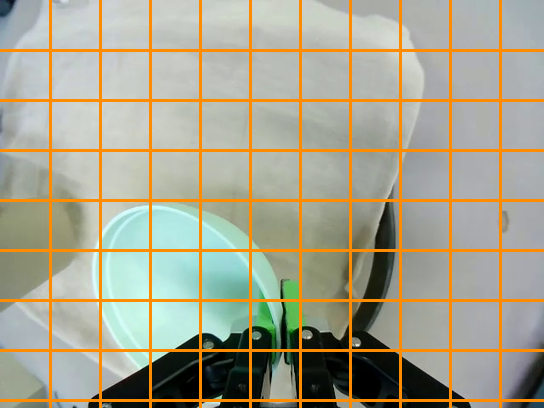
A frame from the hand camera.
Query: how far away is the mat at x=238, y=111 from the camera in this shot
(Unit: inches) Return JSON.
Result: {"result_in": 7.7}
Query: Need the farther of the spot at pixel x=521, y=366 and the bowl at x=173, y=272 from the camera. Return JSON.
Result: {"result": "spot at pixel x=521, y=366"}
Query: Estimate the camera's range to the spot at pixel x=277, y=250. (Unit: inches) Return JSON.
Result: {"result_in": 8.0}
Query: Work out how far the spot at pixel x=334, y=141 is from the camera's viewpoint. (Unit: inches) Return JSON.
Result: {"result_in": 7.1}
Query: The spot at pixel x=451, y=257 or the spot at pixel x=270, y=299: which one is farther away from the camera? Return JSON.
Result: {"result": "spot at pixel x=451, y=257"}
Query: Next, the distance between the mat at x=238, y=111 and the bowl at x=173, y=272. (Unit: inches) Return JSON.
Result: {"result_in": 4.3}
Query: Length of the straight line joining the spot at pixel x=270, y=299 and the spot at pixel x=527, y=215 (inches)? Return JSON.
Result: {"result_in": 7.9}
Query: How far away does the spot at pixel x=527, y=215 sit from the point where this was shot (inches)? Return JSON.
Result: {"result_in": 6.9}
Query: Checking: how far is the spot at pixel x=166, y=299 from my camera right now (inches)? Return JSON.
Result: {"result_in": 6.5}
